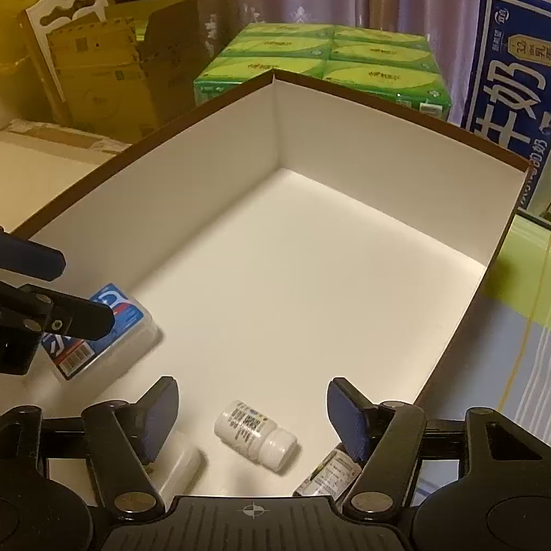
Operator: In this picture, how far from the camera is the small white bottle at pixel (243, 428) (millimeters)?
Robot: 237
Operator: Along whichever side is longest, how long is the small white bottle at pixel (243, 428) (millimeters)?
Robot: 51
